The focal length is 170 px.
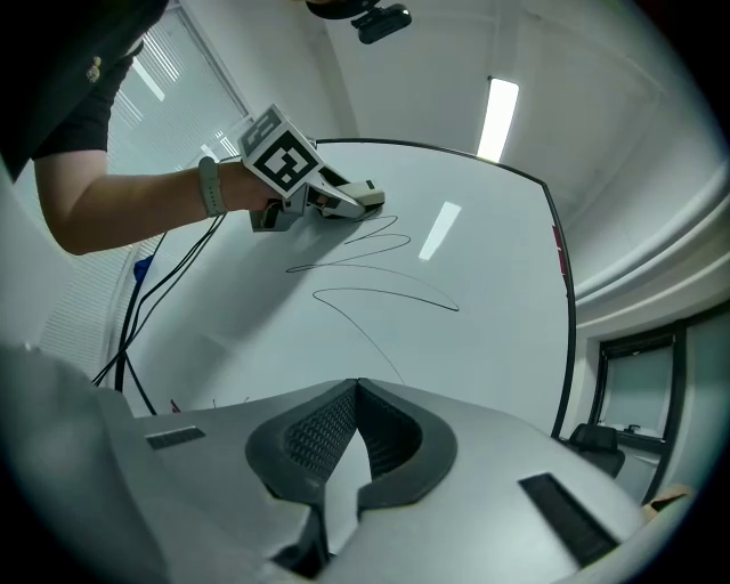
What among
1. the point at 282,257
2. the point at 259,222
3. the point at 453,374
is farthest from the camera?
the point at 282,257

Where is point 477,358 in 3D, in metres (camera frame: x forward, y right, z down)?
(0.197, 0.151, 0.091)

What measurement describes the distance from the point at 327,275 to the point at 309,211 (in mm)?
147

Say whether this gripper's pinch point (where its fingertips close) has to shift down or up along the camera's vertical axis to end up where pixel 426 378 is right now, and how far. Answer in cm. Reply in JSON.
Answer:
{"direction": "down", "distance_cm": 5.8}

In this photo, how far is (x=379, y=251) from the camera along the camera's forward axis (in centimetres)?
26.3

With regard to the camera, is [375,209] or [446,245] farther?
[375,209]

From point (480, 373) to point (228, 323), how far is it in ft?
1.31

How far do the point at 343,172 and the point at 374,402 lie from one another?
0.42 m

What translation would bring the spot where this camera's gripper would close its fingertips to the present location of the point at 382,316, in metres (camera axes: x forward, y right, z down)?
(0.124, 0.032, -0.018)

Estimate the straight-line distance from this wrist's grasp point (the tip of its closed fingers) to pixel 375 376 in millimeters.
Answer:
116

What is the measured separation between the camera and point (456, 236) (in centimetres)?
25.9

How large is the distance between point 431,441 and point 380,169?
1.412 ft

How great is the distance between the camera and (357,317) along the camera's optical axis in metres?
0.23

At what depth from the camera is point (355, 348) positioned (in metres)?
0.22

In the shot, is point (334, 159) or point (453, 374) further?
point (334, 159)

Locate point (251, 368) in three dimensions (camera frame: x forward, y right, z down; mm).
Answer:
(224, -173, 120)

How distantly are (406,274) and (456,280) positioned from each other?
76 millimetres

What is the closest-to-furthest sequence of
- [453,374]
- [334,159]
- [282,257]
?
1. [453,374]
2. [282,257]
3. [334,159]

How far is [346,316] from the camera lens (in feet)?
0.77

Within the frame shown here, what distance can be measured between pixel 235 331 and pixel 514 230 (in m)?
0.53

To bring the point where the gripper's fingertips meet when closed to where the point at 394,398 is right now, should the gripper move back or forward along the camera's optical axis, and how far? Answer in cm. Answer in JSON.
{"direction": "back", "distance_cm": 2.8}

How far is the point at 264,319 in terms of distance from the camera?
0.812 ft

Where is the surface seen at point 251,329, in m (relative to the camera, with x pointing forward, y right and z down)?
(0.245, -0.180, 0.061)

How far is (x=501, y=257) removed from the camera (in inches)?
9.40

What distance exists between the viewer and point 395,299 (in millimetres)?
236

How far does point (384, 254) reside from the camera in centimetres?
26.1
